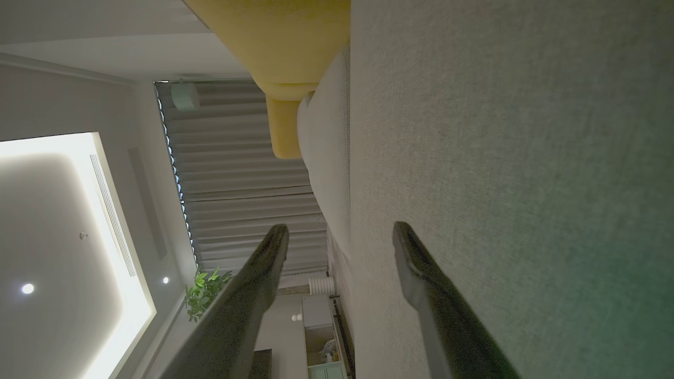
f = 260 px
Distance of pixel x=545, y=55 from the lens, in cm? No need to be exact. Approximately 9 cm
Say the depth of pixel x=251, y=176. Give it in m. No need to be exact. Approximately 3.64 m
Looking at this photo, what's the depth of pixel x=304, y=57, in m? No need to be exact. Approximately 0.81 m
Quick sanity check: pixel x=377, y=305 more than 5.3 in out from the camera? Yes
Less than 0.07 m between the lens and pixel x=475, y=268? No
